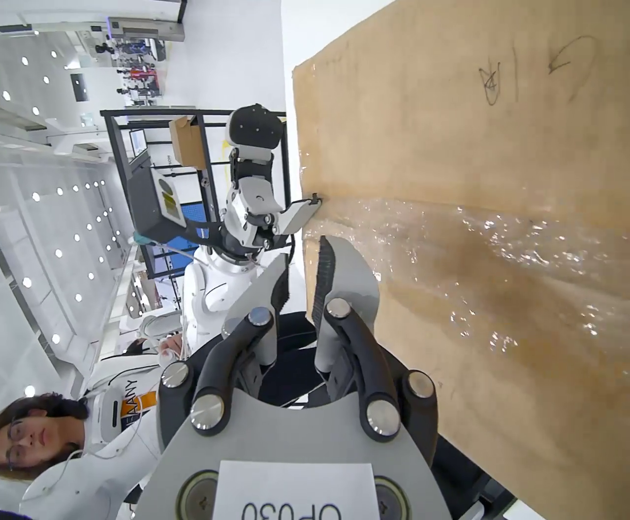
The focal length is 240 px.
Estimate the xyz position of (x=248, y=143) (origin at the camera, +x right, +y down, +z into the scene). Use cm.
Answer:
(-5.7, -11.2, 24.2)

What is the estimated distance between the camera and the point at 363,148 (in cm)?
15.1

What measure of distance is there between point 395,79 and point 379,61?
1.5 cm

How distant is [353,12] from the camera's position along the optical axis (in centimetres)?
29.8

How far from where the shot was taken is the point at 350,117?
152 millimetres

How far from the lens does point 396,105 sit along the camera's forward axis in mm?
124

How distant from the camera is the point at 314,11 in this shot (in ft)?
1.183

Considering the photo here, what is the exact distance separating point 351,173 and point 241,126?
0.438 feet

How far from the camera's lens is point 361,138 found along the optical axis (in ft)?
0.495

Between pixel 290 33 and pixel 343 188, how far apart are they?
0.461 meters

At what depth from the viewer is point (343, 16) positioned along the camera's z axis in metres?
0.313

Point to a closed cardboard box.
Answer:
[467,123]

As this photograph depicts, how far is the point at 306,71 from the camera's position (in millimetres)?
168

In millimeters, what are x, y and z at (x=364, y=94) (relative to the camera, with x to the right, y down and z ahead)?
(37, -95, 138)

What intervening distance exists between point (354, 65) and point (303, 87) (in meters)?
0.054
